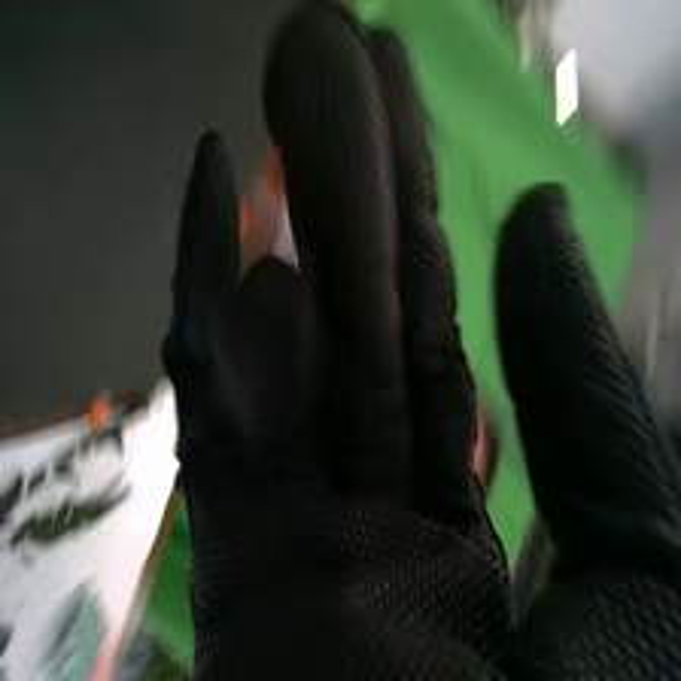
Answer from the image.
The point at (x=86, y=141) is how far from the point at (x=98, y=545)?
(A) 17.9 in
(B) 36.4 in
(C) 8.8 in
C
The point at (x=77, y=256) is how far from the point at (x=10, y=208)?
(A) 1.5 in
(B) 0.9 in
A
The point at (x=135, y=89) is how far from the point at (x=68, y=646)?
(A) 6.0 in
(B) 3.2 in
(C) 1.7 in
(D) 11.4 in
D
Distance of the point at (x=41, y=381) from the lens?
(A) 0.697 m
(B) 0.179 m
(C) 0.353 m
B
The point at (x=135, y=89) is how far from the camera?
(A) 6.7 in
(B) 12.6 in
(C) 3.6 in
A
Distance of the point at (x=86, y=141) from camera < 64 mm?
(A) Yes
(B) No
B
